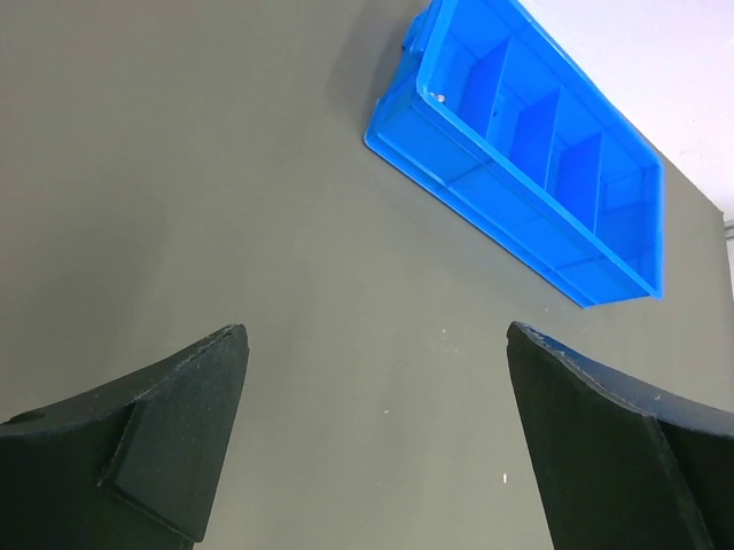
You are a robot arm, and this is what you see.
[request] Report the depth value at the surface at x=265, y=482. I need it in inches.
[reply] 11.1 in.
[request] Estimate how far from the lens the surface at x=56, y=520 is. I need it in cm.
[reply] 6.5 cm.
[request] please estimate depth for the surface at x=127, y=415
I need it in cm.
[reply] 7.9 cm.
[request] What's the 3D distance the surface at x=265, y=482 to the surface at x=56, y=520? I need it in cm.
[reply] 23.8 cm.
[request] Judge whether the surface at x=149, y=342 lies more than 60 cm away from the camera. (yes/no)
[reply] No.
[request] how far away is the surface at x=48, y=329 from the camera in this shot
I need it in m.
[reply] 0.238 m.
